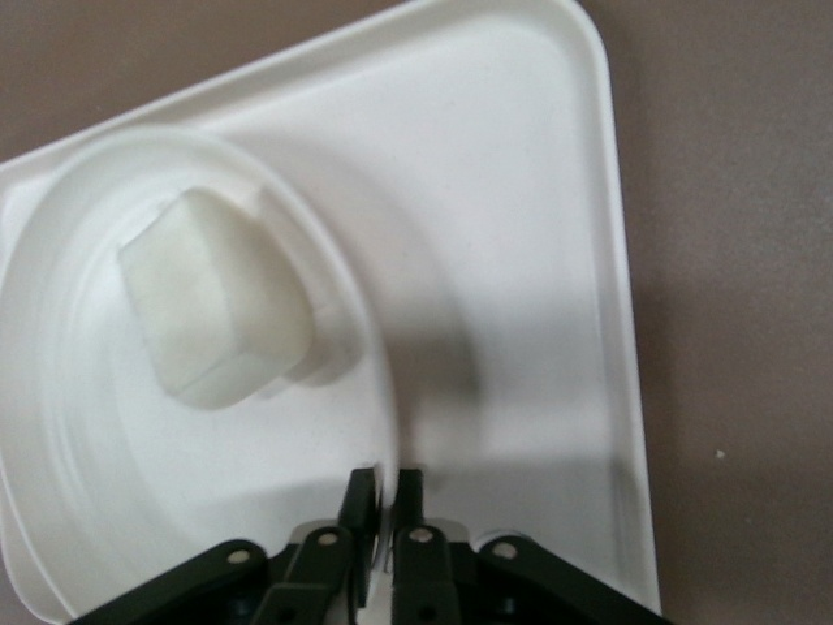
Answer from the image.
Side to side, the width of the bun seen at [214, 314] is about 5 cm.
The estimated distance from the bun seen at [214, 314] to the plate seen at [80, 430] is 13 cm.
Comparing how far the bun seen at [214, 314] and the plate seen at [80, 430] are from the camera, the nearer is the bun.
